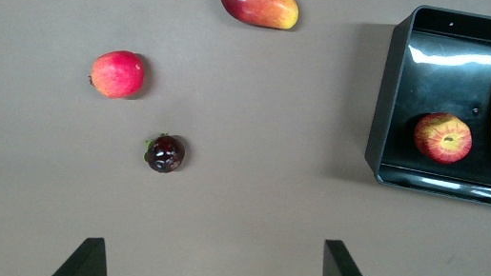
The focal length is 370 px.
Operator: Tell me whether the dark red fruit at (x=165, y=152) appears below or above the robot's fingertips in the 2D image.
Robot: Above
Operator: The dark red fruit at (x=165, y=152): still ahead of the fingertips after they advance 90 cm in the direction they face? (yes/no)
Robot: No
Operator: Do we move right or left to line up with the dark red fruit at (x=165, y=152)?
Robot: Left
